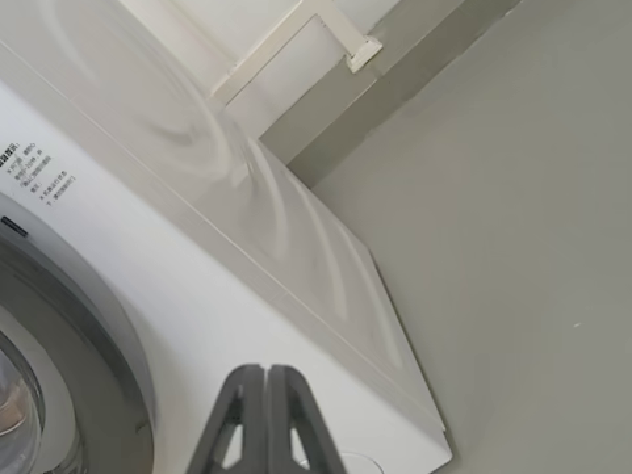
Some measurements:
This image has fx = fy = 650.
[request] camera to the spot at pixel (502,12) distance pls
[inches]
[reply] Roughly 42.9 inches.
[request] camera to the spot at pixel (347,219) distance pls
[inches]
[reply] Roughly 40.5 inches.
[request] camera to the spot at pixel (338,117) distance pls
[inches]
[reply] Roughly 42.2 inches.
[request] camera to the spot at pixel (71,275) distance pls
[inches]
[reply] Roughly 16.0 inches.
